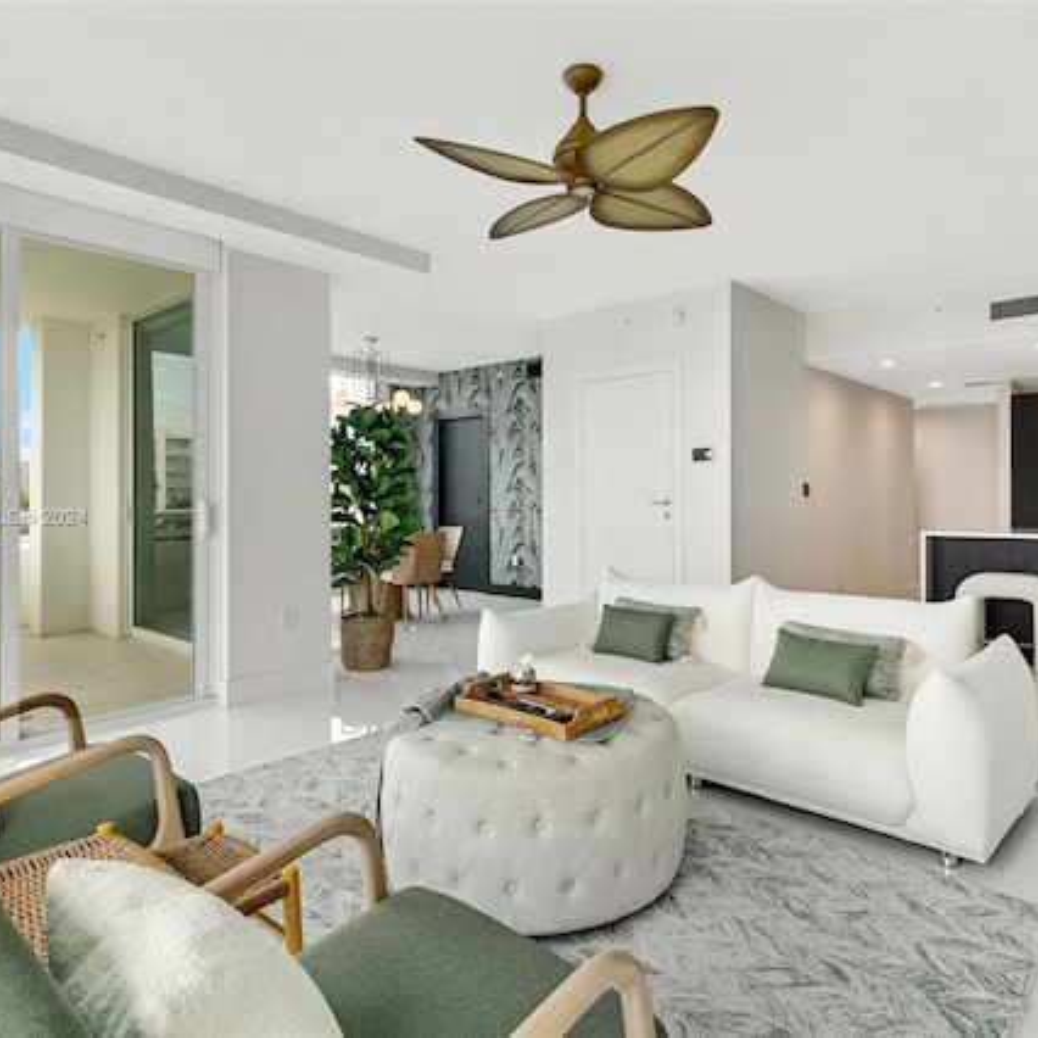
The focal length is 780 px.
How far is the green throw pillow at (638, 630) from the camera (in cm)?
394.7
